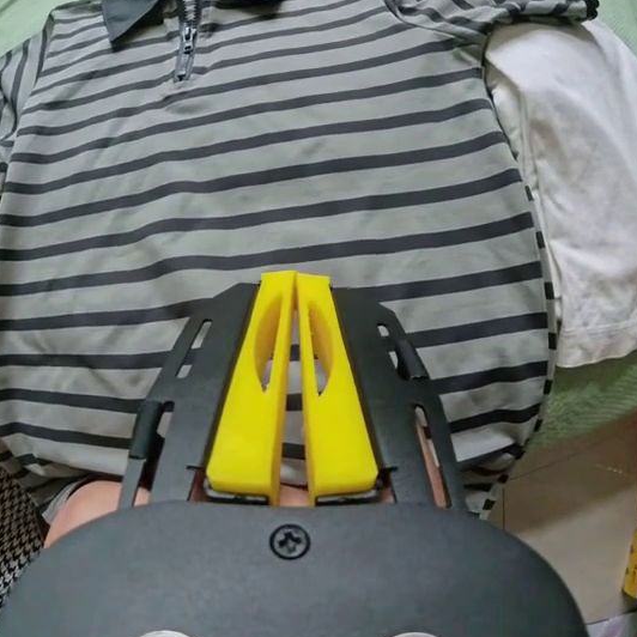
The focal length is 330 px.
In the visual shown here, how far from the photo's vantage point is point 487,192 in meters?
0.229

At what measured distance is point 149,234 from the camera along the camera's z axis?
251mm

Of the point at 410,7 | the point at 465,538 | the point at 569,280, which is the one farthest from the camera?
the point at 410,7

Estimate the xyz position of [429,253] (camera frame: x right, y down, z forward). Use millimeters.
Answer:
(84, -48, 239)

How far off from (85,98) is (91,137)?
66 mm

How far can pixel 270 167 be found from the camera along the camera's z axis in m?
0.256

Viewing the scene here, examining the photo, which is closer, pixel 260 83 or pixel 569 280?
pixel 569 280

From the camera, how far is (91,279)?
0.251m

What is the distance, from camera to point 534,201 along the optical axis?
0.696 feet

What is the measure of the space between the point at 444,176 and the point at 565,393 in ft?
0.694

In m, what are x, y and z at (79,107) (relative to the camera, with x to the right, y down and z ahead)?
(-0.267, -0.230, 0.264)

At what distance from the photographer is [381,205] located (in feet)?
0.809

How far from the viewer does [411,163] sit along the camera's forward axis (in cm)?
24.5

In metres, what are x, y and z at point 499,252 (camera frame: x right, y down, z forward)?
(0.139, -0.048, 0.229)

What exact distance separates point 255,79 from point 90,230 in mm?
213

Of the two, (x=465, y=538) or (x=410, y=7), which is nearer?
(x=465, y=538)

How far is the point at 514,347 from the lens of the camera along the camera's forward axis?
0.737ft

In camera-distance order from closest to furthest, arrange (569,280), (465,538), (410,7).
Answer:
(465,538), (569,280), (410,7)

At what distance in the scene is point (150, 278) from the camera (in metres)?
0.247

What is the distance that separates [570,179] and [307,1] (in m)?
0.337

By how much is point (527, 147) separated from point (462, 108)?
6.4 centimetres

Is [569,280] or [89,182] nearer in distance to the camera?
[569,280]

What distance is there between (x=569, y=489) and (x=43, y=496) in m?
1.116
